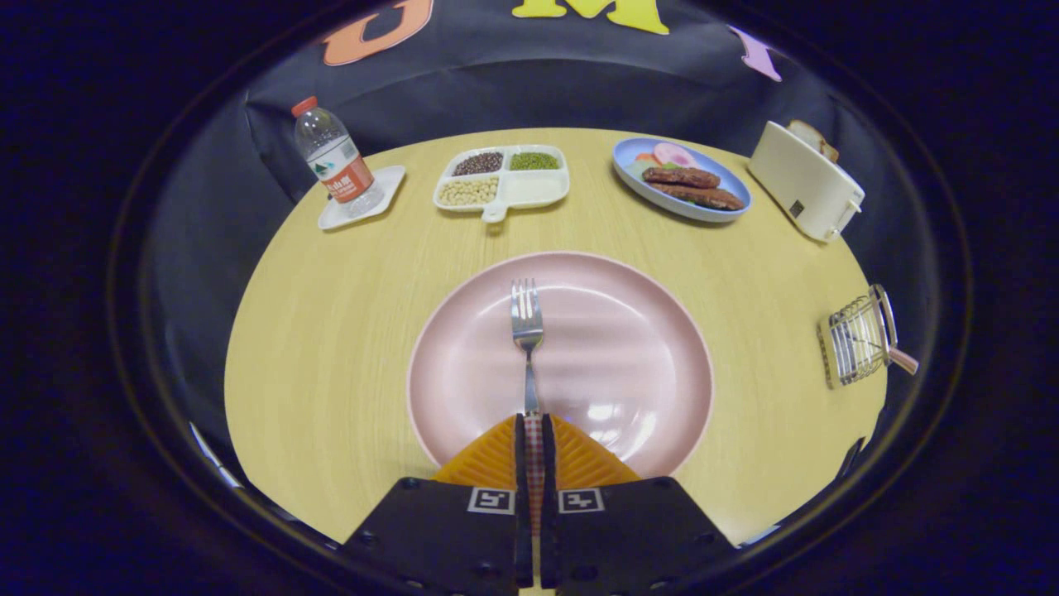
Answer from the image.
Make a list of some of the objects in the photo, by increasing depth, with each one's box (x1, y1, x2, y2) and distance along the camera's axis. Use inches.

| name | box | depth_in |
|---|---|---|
| pink plate | [407, 252, 713, 477] | 7.4 |
| grilled sausage | [649, 183, 745, 210] | 9.5 |
| grilled sausage | [643, 167, 720, 189] | 9.9 |
| white divided tray | [433, 145, 570, 223] | 11.0 |
| blue plate | [613, 137, 752, 223] | 12.6 |

